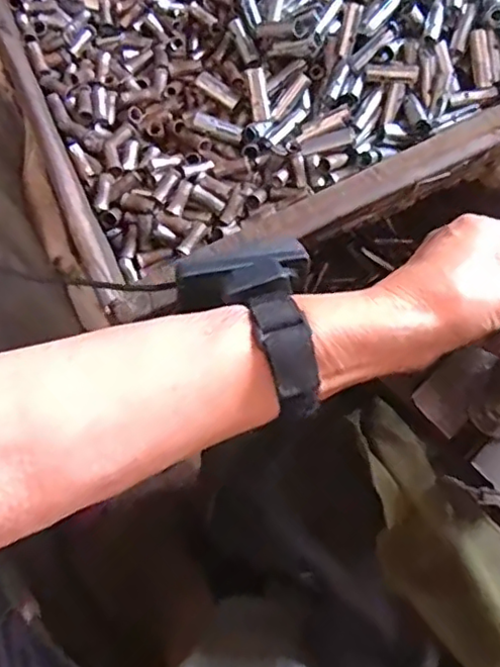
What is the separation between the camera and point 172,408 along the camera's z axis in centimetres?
27.2

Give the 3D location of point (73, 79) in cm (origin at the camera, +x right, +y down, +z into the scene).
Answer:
(-12.7, -18.5, 42.2)

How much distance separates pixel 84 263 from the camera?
1.199 ft

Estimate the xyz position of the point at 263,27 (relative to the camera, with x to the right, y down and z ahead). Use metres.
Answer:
(0.010, -0.230, 0.422)

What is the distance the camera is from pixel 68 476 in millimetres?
263

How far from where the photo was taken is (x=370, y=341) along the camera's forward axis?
293 millimetres

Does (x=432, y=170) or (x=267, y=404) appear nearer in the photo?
(x=267, y=404)

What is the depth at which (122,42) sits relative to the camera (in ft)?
1.488

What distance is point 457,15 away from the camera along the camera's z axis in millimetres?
401

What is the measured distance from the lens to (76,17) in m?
0.456

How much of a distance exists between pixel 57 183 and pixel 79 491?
0.683 feet

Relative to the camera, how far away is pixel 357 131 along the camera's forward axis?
1.356ft

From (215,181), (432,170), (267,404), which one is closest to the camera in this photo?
(267,404)

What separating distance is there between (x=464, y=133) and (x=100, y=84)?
265 mm

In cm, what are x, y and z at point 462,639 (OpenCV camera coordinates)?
(12.4, 17.2, 37.6)

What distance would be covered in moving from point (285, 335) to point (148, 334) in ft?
0.204

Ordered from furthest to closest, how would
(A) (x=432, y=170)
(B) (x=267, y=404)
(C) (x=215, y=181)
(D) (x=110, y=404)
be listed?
(C) (x=215, y=181) > (A) (x=432, y=170) > (B) (x=267, y=404) > (D) (x=110, y=404)

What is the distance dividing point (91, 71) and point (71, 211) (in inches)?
5.50

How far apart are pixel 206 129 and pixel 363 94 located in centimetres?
11.7

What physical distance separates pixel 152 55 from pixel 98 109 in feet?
0.231

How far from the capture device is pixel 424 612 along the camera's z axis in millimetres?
384

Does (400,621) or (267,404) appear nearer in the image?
(267,404)
